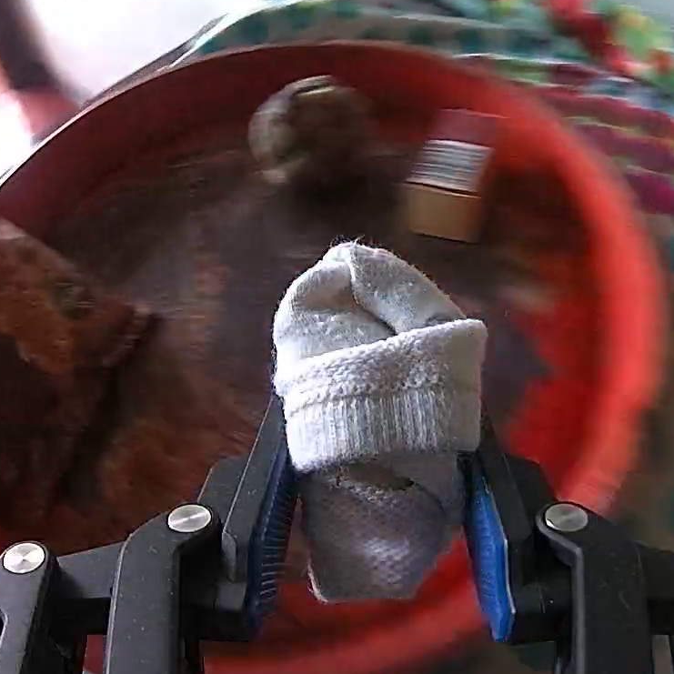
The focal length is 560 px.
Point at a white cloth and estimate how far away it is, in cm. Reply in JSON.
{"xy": [377, 373], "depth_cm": 9.4}
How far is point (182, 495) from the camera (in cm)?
18.1
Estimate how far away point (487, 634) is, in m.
0.117
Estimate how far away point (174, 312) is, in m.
0.236
